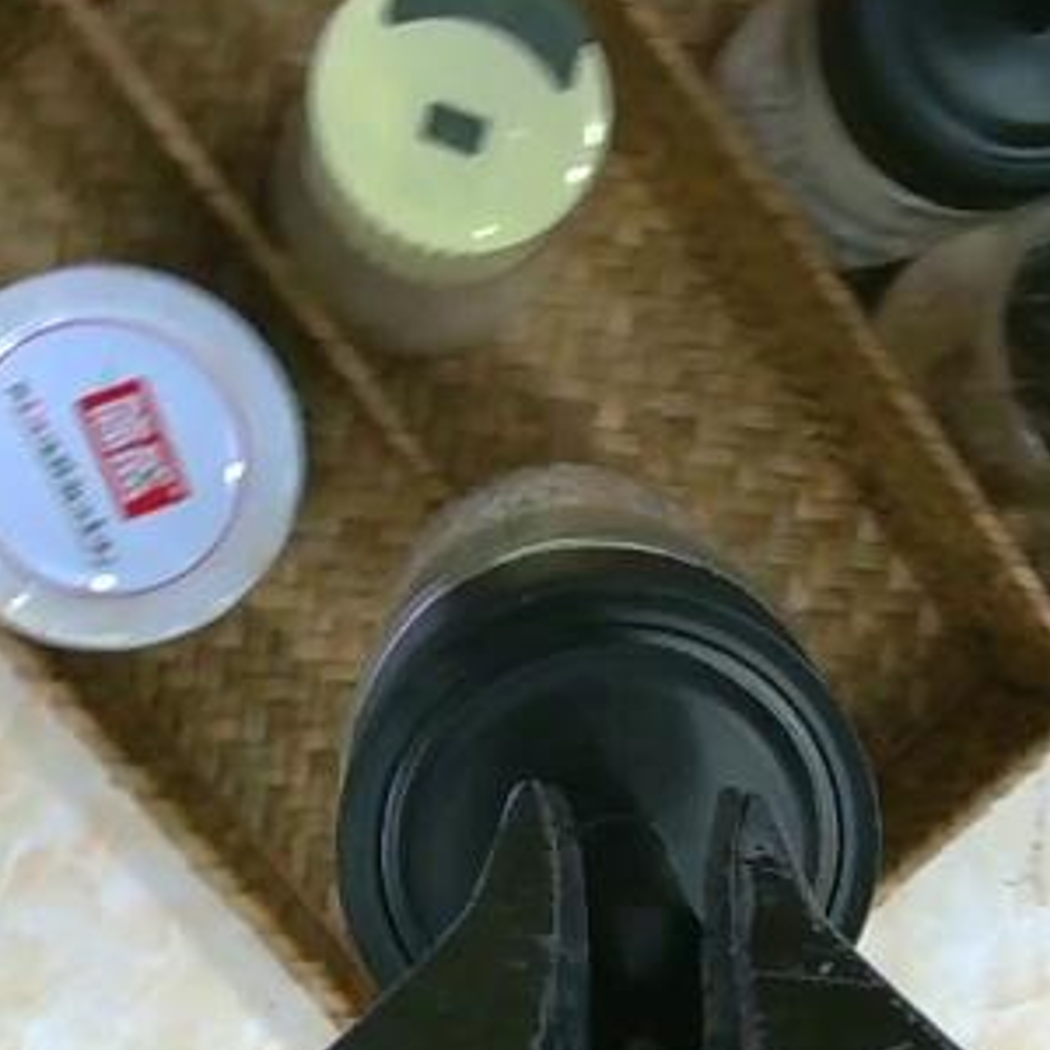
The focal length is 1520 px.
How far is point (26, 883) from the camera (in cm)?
33.9
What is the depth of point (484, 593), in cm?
17.5
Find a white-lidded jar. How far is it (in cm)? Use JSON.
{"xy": [103, 418], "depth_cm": 24.1}
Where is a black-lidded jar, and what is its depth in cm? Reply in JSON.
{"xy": [946, 68], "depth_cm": 25.2}
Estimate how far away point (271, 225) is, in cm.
33.4
